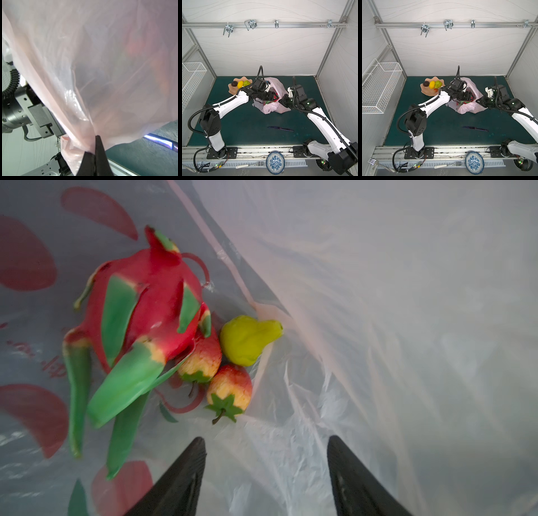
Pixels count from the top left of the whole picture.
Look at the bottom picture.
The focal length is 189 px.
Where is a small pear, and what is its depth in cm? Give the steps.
Pixel: (247, 340)
Edges: (226, 357), (263, 320)
Apparent size = √((263 - 226)² + (357 - 320)²) = 52 px
True size ≈ 6.4 cm
Depth = focal length × true size / apparent size = 189 × 6.4 / 52 = 23.3 cm
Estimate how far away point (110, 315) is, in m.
0.14
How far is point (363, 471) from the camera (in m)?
0.07
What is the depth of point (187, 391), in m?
0.23
